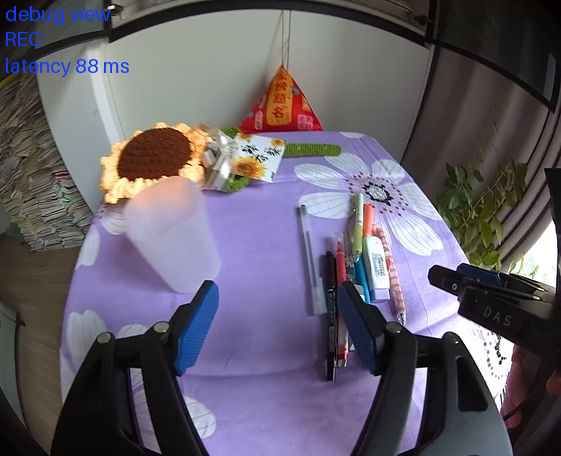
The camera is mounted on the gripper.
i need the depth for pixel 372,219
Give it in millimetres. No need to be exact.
approx. 278 mm
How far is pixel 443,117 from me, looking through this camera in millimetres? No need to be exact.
approx. 567 mm
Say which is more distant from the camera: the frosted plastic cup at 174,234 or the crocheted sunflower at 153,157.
the crocheted sunflower
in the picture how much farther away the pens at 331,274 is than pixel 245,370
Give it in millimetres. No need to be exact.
approx. 67 mm
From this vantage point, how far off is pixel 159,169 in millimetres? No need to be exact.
approx. 261 mm
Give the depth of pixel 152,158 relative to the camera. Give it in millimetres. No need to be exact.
approx. 255 mm
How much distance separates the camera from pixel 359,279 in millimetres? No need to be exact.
approx. 217 mm
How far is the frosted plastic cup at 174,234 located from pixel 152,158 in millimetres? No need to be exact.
approx. 187 mm
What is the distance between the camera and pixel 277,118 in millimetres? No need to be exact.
approx. 464 mm
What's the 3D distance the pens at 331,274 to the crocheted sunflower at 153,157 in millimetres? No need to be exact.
approx. 281 mm
